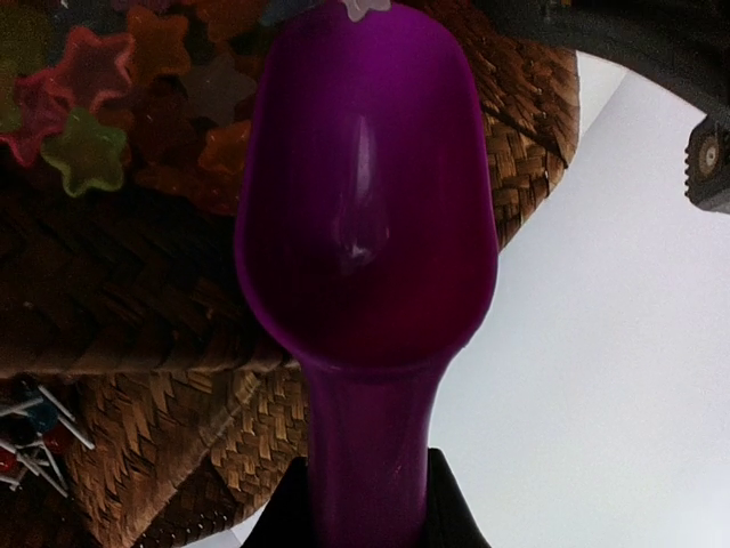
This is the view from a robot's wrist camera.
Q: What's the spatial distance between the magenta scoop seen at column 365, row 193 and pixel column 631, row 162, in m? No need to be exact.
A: 0.45 metres
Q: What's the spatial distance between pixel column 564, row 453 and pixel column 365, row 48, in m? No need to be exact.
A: 0.46 metres
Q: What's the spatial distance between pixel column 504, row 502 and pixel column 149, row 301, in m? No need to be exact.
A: 0.49 metres
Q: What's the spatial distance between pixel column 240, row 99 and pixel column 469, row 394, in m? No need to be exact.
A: 0.43 metres
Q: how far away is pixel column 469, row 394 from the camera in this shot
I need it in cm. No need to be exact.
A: 45 centimetres
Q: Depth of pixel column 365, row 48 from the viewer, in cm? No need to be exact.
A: 10 centimetres
